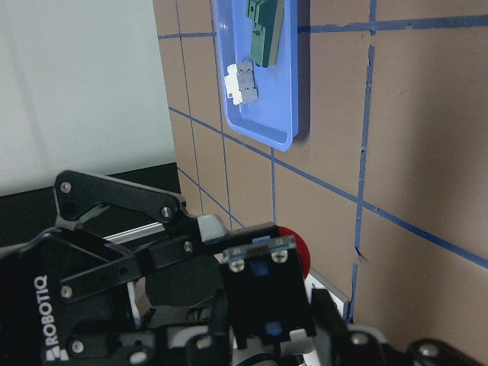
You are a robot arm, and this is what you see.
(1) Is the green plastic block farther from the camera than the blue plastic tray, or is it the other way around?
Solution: The blue plastic tray.
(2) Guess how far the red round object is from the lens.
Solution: 15.9 cm.
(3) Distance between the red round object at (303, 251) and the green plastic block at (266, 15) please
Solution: 50.0 cm.
